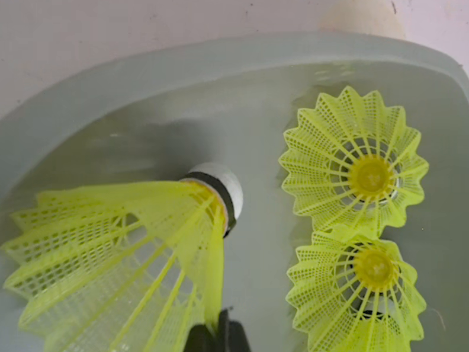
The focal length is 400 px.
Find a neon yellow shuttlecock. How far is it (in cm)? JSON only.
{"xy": [350, 159], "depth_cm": 19.5}
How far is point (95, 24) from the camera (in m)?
0.137
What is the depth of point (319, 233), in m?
0.199
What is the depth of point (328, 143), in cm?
19.9
